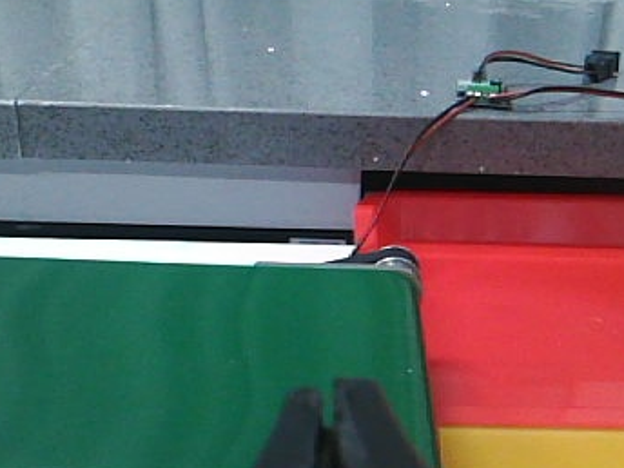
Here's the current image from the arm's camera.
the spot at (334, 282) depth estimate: 409 mm
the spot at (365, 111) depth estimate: 567 mm
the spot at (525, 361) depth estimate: 473 mm
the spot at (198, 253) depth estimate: 593 mm
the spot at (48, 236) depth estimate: 620 mm
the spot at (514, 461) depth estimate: 376 mm
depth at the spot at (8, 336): 364 mm
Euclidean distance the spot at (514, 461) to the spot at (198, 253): 282 mm
